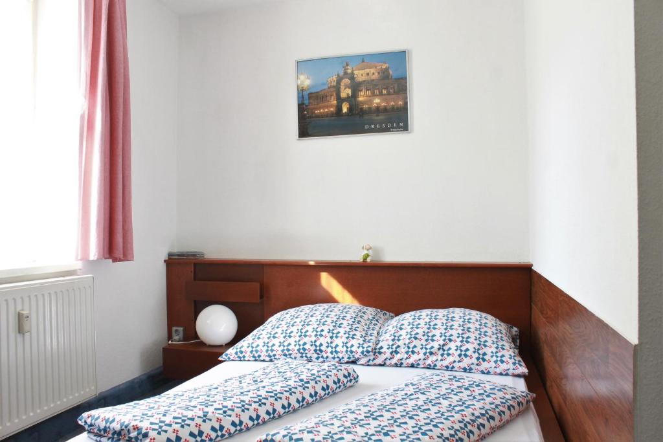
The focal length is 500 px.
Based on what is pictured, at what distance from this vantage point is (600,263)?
1.17m

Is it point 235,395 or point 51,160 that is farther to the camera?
point 51,160

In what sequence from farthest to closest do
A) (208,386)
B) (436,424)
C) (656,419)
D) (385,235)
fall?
(385,235), (208,386), (436,424), (656,419)

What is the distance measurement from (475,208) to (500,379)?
106cm

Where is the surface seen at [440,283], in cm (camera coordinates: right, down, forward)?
(59, 33, 268)

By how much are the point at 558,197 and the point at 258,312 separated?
1841mm

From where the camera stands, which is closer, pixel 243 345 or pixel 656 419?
pixel 656 419

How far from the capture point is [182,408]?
1369mm

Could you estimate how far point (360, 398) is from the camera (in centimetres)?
153

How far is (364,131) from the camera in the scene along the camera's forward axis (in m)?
2.89

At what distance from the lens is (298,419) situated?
150cm

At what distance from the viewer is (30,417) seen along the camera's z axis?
2.02 metres

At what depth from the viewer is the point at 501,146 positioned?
2697mm

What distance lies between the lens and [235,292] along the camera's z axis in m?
2.91

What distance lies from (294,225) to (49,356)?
143 cm

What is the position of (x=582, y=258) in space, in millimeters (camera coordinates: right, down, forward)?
(686, 103, 1363)

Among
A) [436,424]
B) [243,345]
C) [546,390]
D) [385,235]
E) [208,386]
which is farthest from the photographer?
[385,235]

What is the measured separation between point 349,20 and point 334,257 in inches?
55.2

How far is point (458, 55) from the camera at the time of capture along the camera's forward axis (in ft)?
9.07

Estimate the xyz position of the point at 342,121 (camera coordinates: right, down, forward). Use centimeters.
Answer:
(6, -58, 293)

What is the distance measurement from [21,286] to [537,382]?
2.13m

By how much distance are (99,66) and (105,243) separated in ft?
2.79

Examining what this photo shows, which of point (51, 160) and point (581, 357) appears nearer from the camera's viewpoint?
point (581, 357)
